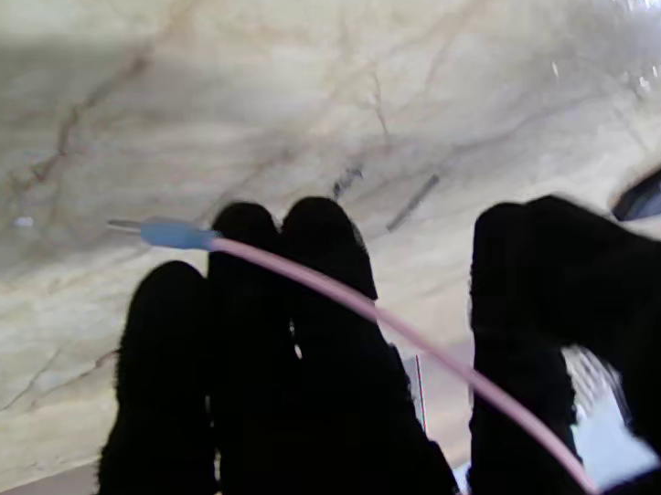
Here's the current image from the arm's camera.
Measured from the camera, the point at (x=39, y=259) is 7.7in away.
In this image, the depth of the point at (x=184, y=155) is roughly 6.9in.
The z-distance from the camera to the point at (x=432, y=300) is 15.9in.
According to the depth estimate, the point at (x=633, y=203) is 14.2in from the camera.
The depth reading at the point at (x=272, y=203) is 8.4in.
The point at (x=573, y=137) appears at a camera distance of 10.1in.
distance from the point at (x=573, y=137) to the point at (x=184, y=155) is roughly 7.9in
